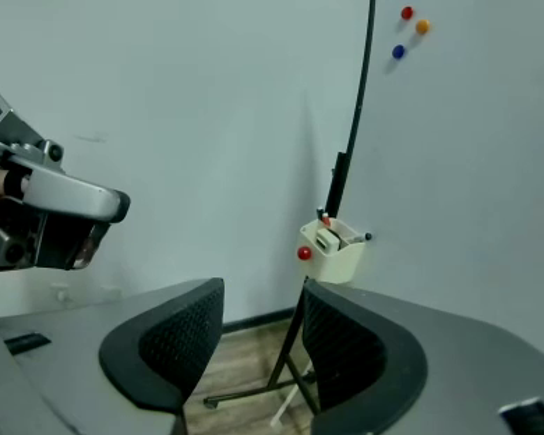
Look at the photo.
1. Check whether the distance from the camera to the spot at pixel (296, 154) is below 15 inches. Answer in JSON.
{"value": false}
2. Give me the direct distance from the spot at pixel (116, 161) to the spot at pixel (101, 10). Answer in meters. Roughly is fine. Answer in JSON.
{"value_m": 0.55}
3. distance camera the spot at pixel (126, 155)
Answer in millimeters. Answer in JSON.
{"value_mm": 631}
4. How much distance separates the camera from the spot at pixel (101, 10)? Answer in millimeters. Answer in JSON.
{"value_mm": 363}
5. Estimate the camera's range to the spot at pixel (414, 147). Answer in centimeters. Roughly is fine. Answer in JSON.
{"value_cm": 31}
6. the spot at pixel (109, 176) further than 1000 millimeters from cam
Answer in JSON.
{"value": false}
